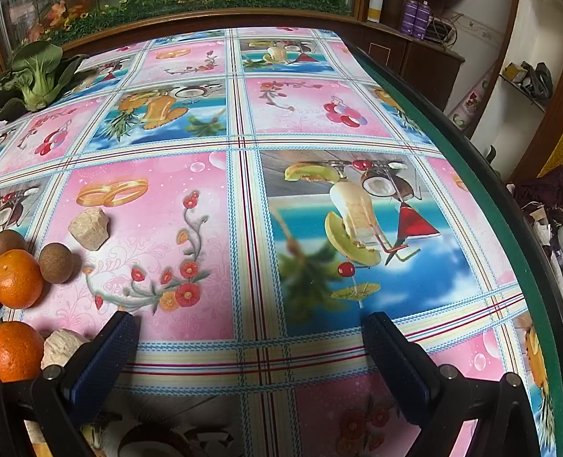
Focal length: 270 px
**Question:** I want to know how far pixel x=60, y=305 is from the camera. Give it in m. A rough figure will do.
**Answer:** 0.10 meters

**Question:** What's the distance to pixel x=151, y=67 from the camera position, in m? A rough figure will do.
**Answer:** 0.29 meters

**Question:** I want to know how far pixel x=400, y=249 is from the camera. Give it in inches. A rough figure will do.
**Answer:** 6 inches

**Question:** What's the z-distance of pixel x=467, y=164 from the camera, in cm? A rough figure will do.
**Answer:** 21 centimeters

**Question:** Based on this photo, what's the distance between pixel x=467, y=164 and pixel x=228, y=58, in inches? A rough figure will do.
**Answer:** 12 inches

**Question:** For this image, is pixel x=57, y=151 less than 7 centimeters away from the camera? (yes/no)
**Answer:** no

